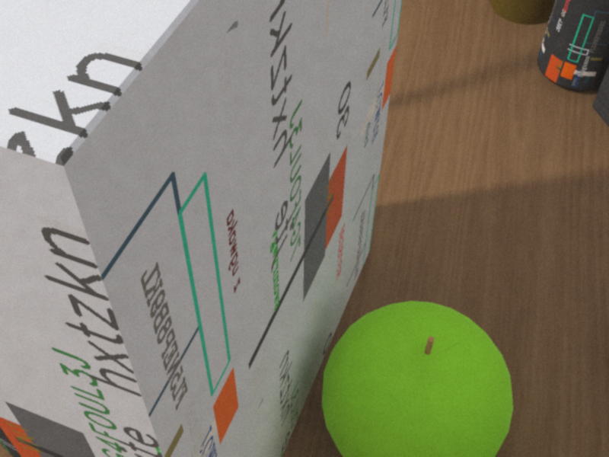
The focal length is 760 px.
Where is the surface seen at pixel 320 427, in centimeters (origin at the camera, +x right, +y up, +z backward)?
(0.8, -9.6, -36.6)

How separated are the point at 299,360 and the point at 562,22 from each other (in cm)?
30.3

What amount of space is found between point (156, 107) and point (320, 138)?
12.0cm

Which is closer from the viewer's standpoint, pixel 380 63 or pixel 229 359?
pixel 229 359

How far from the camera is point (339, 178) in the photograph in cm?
29.1

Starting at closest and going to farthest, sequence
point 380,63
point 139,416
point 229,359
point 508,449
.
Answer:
point 139,416, point 229,359, point 380,63, point 508,449

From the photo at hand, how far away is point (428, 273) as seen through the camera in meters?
0.42

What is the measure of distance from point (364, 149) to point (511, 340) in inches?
5.73

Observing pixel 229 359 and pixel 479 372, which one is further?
pixel 479 372

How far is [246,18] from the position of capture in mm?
154

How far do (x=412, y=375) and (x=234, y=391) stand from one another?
0.302ft

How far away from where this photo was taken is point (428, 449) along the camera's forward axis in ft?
0.97

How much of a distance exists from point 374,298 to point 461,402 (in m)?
0.12

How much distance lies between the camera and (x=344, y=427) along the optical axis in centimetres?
31.1

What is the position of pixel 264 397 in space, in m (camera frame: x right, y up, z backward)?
(-0.015, -0.062, -0.280)

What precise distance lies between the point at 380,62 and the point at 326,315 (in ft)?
0.41

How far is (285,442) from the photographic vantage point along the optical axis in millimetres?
356

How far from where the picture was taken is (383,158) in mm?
479

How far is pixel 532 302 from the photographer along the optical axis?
413mm

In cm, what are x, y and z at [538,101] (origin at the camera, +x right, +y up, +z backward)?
(15.9, 8.6, -51.5)

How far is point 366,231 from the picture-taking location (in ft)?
1.31

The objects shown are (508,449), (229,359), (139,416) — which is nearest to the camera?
(139,416)

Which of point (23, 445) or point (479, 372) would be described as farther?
point (479, 372)
